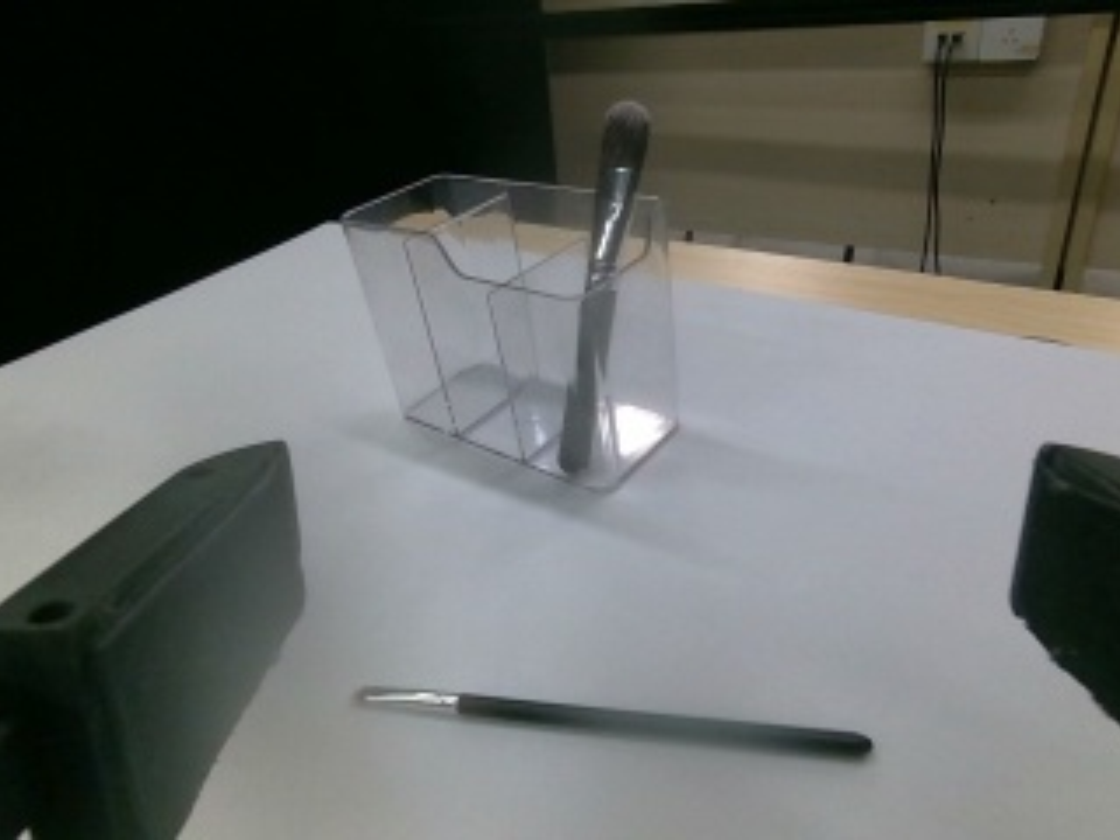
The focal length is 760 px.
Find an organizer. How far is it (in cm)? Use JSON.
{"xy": [530, 355], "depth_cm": 27.9}
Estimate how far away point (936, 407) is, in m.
0.32
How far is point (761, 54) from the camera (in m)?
1.41
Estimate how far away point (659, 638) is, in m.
0.24
